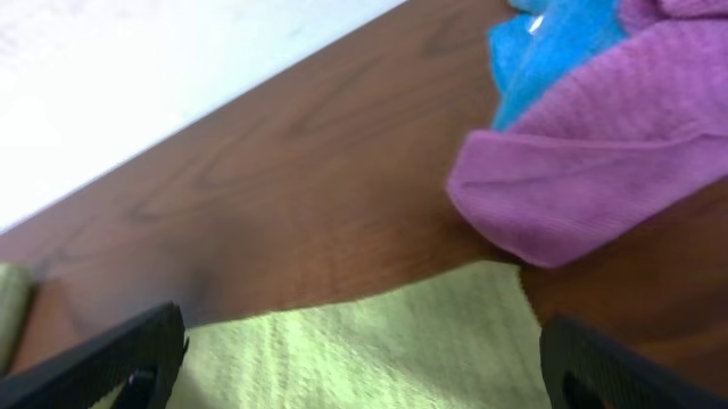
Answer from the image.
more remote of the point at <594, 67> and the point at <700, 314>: the point at <594, 67>
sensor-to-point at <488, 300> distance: 18 centimeters
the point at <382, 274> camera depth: 21 centimeters
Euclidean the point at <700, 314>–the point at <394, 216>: 15 centimeters
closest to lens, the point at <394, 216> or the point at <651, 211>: the point at <651, 211>
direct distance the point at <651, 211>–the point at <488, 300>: 8 centimeters
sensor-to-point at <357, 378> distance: 19 centimeters
